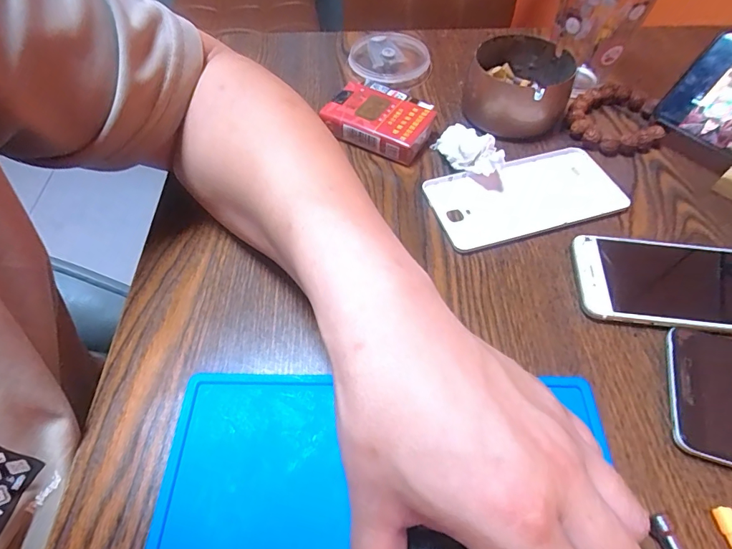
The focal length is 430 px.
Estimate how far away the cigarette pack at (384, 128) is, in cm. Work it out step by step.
Edge pixels: (327, 102), (426, 142)
True size ~ 9.2 cm
Apparent size = sqrt((426 - 327)**2 + (142 - 102)**2) = 107 px
Depth = focal length * true size / apparent size = 430 * 9.2 / 107 = 37.0 cm
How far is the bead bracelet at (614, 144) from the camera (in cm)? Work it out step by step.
Edge pixels: (566, 126), (663, 126)
True size ~ 8.4 cm
Apparent size = 663 - 566 = 97 px
Depth = focal length * true size / apparent size = 430 * 8.4 / 97 = 37.2 cm
